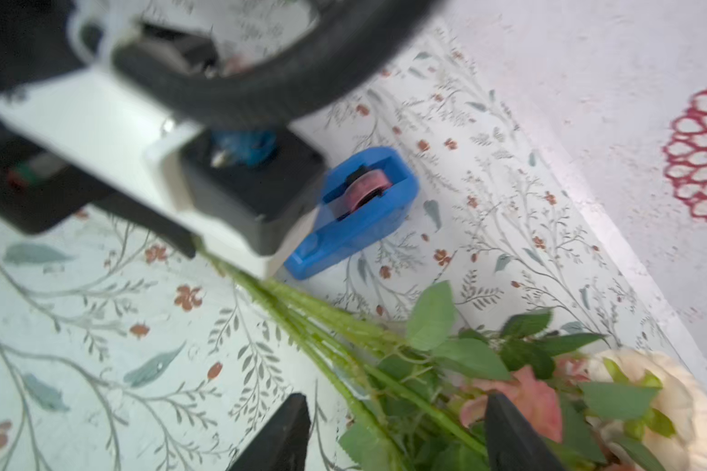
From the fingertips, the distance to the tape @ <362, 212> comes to 156 mm.
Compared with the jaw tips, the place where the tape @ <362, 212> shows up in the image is higher.
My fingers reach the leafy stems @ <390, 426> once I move 5 mm to the left, 81 mm down and 50 mm forward.
